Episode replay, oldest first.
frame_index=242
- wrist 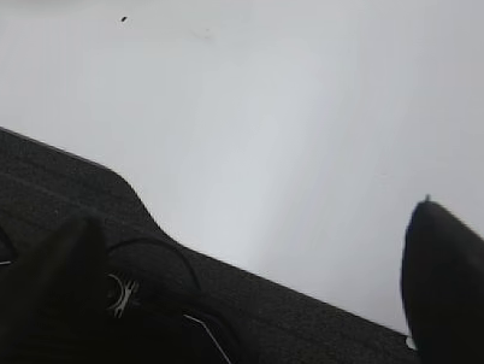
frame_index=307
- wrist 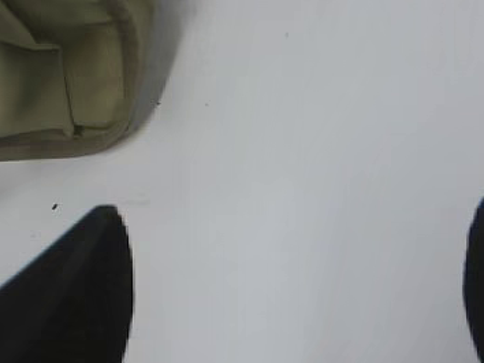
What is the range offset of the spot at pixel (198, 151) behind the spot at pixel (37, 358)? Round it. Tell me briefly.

32 cm.

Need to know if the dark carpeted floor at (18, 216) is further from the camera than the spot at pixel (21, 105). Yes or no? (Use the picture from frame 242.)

Yes.

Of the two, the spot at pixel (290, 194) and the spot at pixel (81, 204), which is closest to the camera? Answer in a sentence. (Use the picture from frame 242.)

The spot at pixel (290, 194) is nearer the lens.

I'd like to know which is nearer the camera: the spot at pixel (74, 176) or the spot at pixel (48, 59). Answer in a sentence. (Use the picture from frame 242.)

The nearer one is the spot at pixel (48, 59).

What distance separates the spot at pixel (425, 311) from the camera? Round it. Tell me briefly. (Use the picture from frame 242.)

11 cm from the camera.

